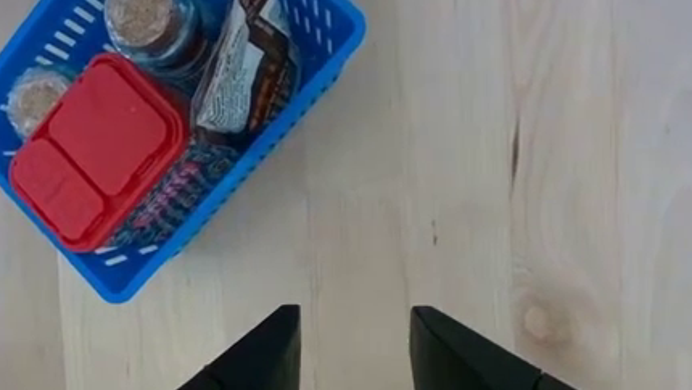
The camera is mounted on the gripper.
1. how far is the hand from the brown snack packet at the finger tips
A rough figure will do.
About 133 mm from the brown snack packet.
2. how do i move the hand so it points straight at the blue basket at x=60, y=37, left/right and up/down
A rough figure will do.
Move 119 mm left and 60 mm up.
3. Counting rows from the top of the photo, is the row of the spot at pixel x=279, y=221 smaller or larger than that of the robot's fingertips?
The row number is smaller for the spot at pixel x=279, y=221.
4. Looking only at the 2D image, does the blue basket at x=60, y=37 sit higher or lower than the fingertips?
In the 2D image, the blue basket at x=60, y=37 appears higher than the fingertips.
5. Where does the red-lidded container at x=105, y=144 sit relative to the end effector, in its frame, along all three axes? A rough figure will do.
The move is 81 mm left, 24 mm up and 87 mm forward.
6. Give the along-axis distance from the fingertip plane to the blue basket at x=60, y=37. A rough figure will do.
148 mm along the approach axis.
